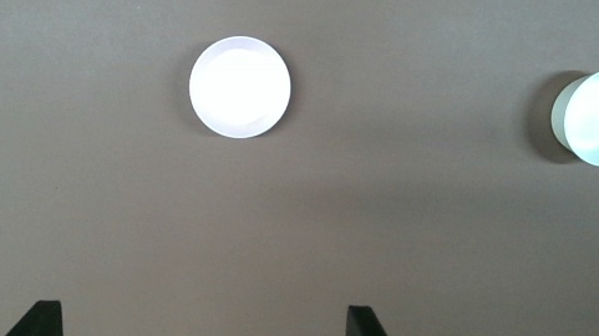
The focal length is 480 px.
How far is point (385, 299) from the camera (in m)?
0.65
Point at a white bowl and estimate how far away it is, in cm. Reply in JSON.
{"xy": [595, 117], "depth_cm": 59.5}
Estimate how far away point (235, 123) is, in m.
0.60
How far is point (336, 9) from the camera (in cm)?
59.5
